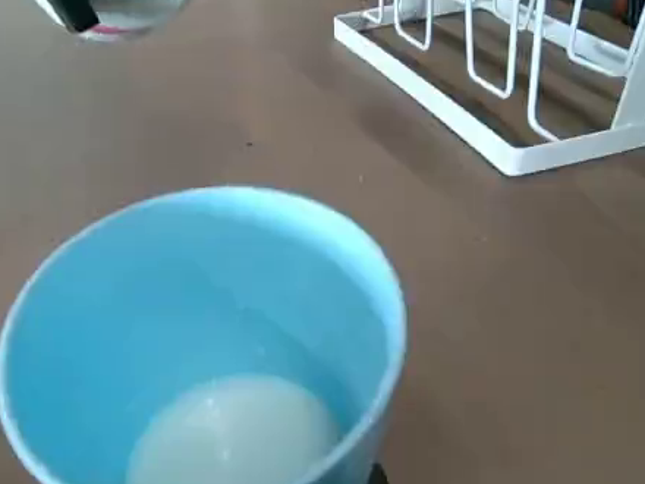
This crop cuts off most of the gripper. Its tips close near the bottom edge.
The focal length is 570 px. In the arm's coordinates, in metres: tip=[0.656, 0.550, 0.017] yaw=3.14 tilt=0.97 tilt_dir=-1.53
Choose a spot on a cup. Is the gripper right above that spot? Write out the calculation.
Cup: at (201, 357)
Where the gripper would land: (246, 482)
Gap right in the picture ≈ -0.010 m
Gap up in the picture ≈ 0.023 m
Picture right, in the arm's axes = (cos(yaw), sin(yaw)) = (cos(3.14), sin(3.14)) = (-1.000, 0.002)
Picture up, in the arm's axes = (-sin(yaw), cos(yaw)) = (-0.002, -1.000)
Move = gap right * picture right + gap up * picture up = -0.010 * (-1.000, 0.002) + 0.023 * (-0.002, -1.000) = (0.010, -0.023) m
Goal = tip + move = (0.656, 0.550) + (0.010, -0.023) = (0.666, 0.527) m
Distance to move = sqrt(0.010^2 + (-0.023)^2) = 0.025 m
Lined up (within 0.02 m)? 0.025 >= 0.02, so no
